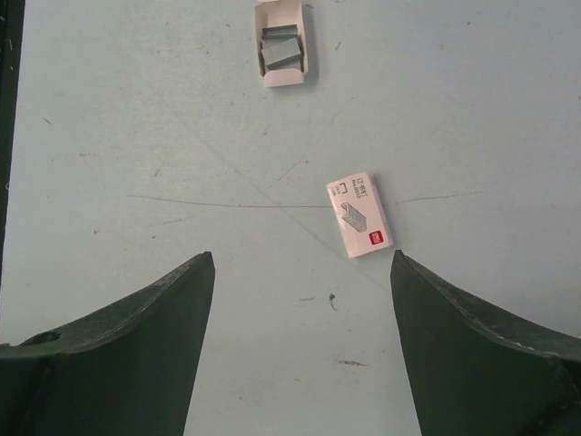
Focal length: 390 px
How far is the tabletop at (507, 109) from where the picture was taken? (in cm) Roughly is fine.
28 centimetres.

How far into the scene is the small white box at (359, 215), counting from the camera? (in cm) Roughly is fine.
27 centimetres.

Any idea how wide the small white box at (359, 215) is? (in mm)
32 millimetres.

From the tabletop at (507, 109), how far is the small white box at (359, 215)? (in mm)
137 millimetres.

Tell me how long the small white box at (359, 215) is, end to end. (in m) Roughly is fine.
0.05 metres.

